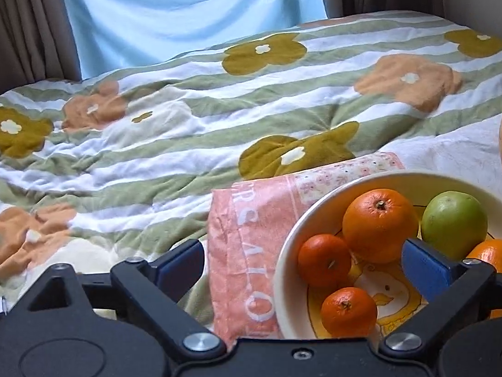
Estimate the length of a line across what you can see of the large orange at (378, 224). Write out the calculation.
Physical size ≈ 5.6 cm
Edges: (357, 257), (399, 193)
Size in the image = √((399 − 357)² + (257 − 193)²) = 77 px
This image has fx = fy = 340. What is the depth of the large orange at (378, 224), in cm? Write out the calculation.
Distance = focal length × physical size ÷ size in the image = 340 × 5.6 ÷ 77 = 24.7 cm
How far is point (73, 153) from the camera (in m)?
0.779
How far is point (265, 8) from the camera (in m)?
1.405
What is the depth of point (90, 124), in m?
0.886
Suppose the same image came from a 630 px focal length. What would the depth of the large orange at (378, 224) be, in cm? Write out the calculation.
Distance = focal length × physical size ÷ size in the image = 630 × 5.6 ÷ 77 = 45.8 cm
